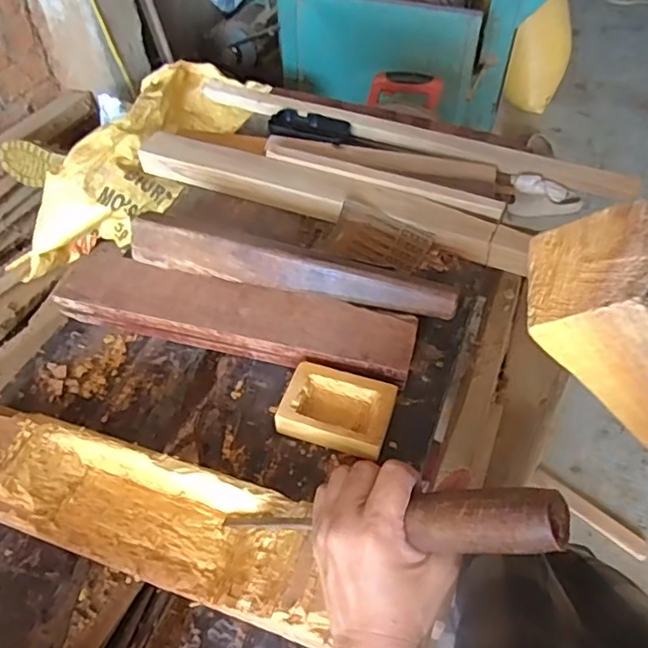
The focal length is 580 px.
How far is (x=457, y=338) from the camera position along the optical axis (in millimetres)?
600

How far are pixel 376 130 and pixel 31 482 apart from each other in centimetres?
60.2

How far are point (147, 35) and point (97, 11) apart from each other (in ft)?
0.71

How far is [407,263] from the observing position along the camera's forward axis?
2.173ft

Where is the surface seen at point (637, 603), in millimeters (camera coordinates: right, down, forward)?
(327, 292, 608)

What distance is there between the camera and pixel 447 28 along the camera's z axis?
1622 mm

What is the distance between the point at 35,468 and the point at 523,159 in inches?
25.09

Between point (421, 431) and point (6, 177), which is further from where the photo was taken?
point (6, 177)

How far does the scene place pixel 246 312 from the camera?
1.883 ft

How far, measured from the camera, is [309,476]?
498mm

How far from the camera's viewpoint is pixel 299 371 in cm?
53.4

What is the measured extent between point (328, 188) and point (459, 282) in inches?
7.59

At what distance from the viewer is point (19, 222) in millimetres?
1423

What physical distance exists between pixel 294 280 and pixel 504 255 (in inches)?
9.38

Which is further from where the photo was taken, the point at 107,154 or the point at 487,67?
the point at 487,67

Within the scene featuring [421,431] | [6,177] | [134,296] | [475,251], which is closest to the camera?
[421,431]

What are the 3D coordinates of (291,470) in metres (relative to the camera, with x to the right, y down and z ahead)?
(-0.028, 0.126, 0.502)

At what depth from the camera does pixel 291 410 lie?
19.97 inches

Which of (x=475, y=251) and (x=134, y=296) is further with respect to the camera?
(x=475, y=251)

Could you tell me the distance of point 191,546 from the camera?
1.484ft

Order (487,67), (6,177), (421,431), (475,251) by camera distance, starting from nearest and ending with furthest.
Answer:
(421,431)
(475,251)
(6,177)
(487,67)

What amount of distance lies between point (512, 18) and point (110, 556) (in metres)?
1.83

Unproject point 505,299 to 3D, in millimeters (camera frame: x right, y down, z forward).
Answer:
(222, -30, 710)
